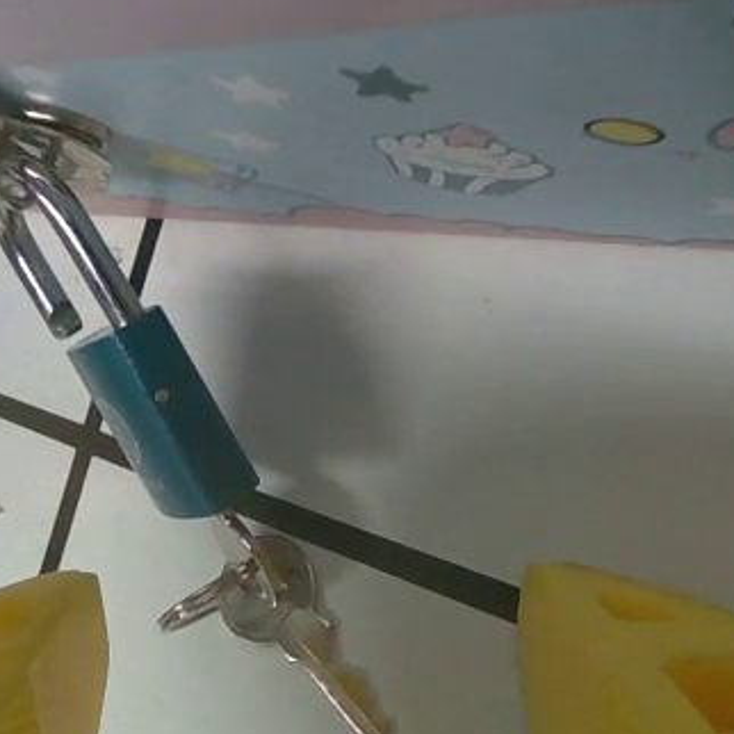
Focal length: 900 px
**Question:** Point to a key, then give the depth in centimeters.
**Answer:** (292, 618), 12 cm

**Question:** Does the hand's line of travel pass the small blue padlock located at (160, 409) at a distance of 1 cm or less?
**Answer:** No

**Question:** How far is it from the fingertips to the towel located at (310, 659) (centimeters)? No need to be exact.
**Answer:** Not in view

